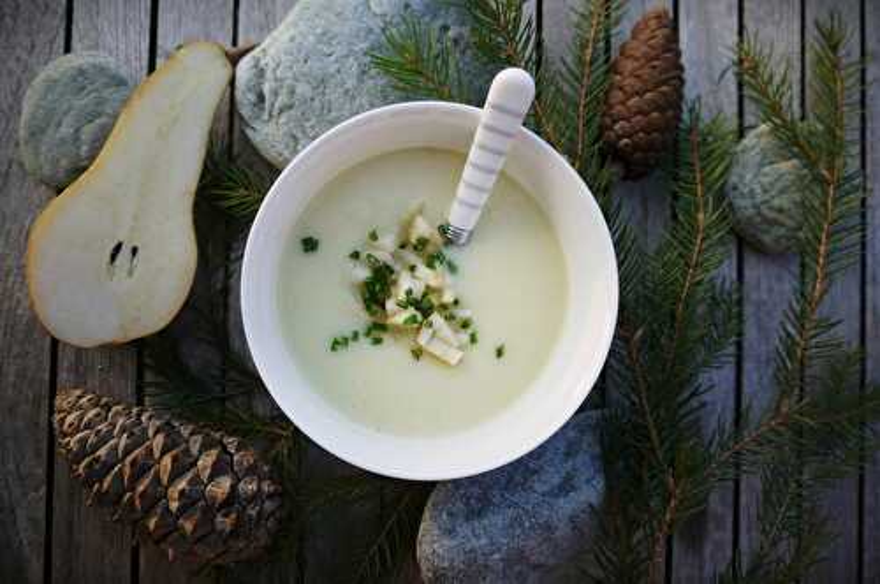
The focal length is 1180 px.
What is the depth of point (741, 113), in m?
0.538
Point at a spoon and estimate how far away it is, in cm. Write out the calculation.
Position in the image: (490, 150)
Opposite edges: (453, 241), (521, 69)
Apparent span = √((521 - 453)² + (241 - 69)²) = 185 px
True span ≈ 6.6 cm
Depth = focal length · true span / apparent span = 1180 · 6.6 / 185 = 42.1 cm
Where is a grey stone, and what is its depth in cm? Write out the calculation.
Position in the image: (69, 115)
Opposite edges: (37, 178), (102, 55)
Apparent span = √((102 - 37)² + (178 - 55)²) = 139 px
True span ≈ 5.9 cm
Depth = focal length · true span / apparent span = 1180 · 5.9 / 139 = 50.1 cm
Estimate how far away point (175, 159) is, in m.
0.488
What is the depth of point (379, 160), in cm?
46.7
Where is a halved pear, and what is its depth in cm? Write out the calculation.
Position in the image: (129, 211)
Opposite edges: (73, 342), (206, 43)
Apparent span = √((206 - 73)² + (342 - 43)²) = 327 px
True span ≈ 13.5 cm
Depth = focal length · true span / apparent span = 1180 · 13.5 / 327 = 48.7 cm
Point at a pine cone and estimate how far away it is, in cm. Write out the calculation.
Position in the image: (169, 479)
Opposite edges: (55, 414), (271, 535)
Apparent span = √((271 - 55)² + (535 - 414)²) = 248 px
True span ≈ 9.9 cm
Depth = focal length · true span / apparent span = 1180 · 9.9 / 248 = 47.1 cm
